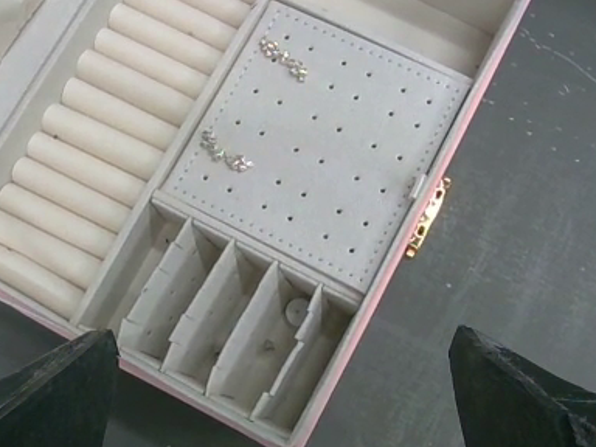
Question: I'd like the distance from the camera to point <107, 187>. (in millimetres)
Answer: Approx. 261 mm.

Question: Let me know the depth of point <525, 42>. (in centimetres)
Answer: Approx. 36.0 cm.

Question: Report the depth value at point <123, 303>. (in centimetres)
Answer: Approx. 25.2 cm.

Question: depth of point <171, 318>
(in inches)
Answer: Approx. 10.1 in.

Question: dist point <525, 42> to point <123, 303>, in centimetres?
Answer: Approx. 26.9 cm.

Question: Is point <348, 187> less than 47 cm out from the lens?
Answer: Yes.

